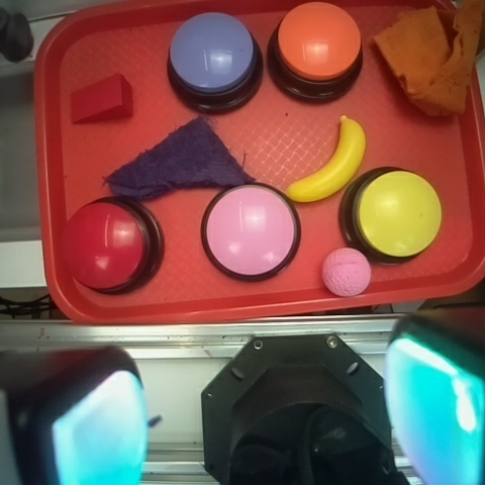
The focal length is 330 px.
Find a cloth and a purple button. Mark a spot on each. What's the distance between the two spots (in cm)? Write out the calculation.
Cloth: pixel (428, 47), depth ~ 28.5 cm
Purple button: pixel (210, 51), depth ~ 26.6 cm
Gap across the image ~ 19.2 cm
Depth gap = 28.5 - 26.6 = 1.9 cm
Distance = sqrt(gap across the image**2 + depth gap**2) = sqrt(19.2**2 + 1.9**2) = 19.3 cm
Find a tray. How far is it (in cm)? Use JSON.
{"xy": [284, 136], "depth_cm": 30.2}
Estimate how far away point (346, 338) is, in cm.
28.7
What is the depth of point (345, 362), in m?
0.256
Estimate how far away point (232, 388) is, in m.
0.256
